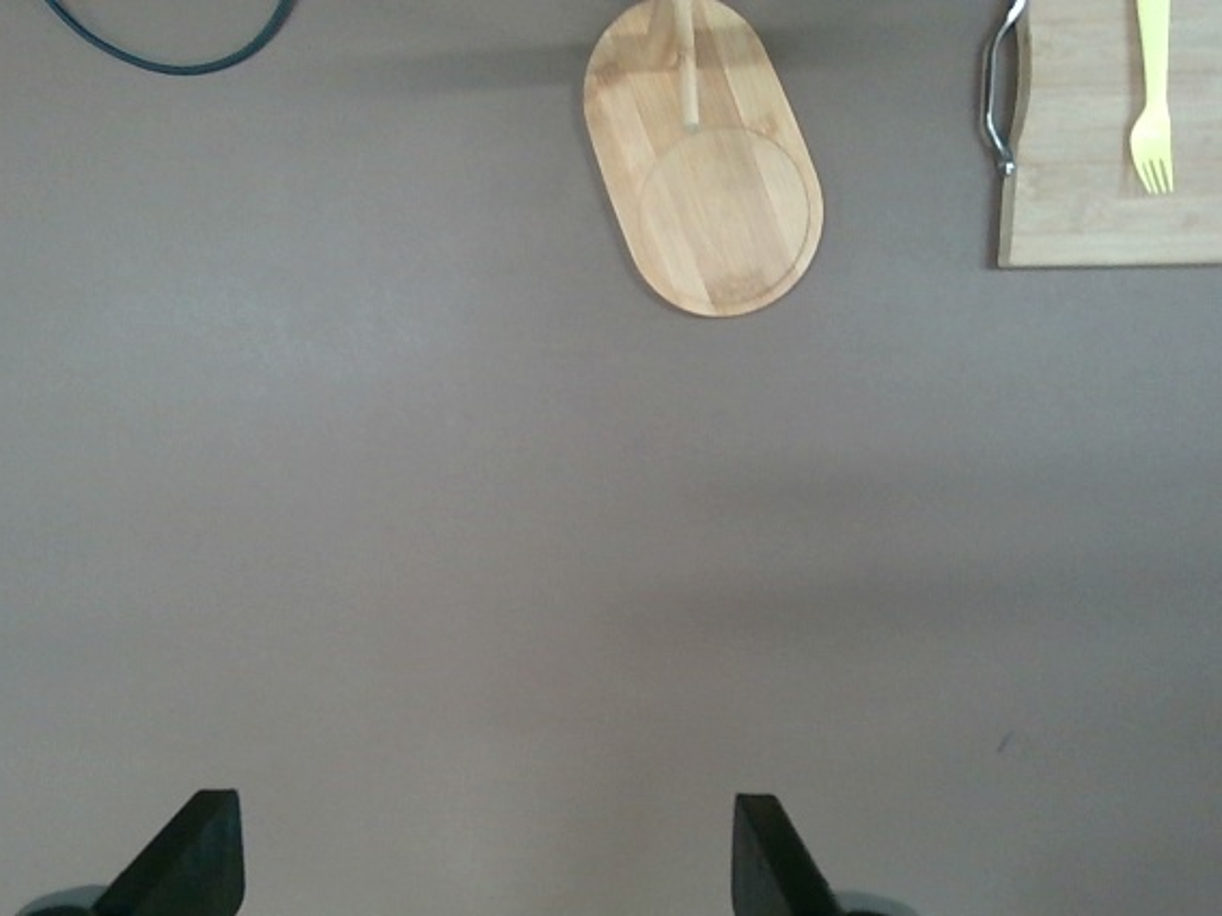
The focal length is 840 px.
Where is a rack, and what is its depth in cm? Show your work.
Pixel: (716, 205)
Opposite edges: (606, 189), (795, 121)
Apparent span = sqrt((795 - 606)^2 + (189 - 121)^2) = 201 px
Actual span: about 13.7 cm
Distance from the camera = focal length * actual span / apparent span = 840 * 13.7 / 201 = 57.3 cm
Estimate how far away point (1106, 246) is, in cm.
57.3
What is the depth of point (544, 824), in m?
0.673
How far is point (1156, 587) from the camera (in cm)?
62.8
